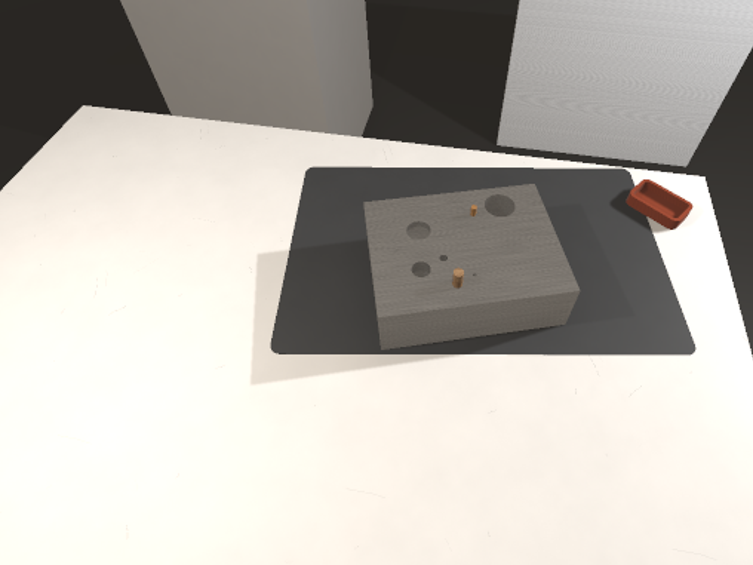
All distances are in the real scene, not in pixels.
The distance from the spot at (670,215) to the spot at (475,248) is 30.5 cm.
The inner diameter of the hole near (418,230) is 2.8 cm.
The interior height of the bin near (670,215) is 1.3 cm.
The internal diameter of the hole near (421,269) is 2.1 cm.
